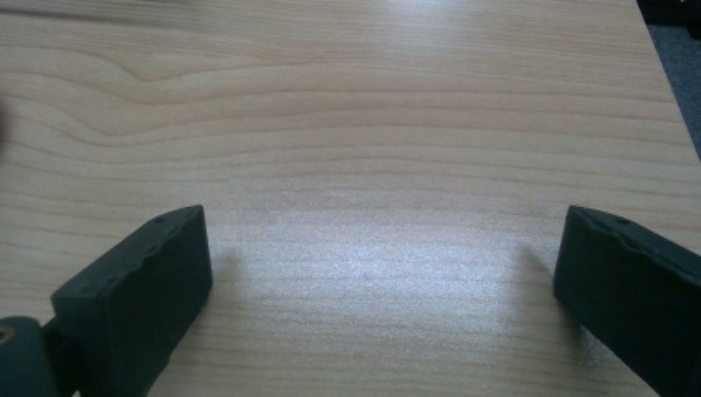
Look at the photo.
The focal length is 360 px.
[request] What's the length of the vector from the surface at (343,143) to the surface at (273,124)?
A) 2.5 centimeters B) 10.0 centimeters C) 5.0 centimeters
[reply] A) 2.5 centimeters
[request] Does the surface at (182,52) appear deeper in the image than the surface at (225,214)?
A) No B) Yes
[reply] B) Yes
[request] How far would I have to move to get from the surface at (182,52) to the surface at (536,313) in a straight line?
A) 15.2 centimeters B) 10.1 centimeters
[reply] A) 15.2 centimeters
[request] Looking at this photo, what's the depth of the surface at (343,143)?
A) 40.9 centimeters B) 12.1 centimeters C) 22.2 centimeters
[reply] B) 12.1 centimeters
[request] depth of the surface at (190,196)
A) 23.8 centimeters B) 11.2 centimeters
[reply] B) 11.2 centimeters
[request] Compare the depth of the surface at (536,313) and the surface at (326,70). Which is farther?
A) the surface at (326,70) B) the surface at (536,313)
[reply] A) the surface at (326,70)
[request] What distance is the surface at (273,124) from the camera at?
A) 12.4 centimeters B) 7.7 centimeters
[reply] A) 12.4 centimeters
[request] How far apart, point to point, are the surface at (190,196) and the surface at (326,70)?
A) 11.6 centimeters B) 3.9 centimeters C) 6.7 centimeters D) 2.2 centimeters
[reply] C) 6.7 centimeters
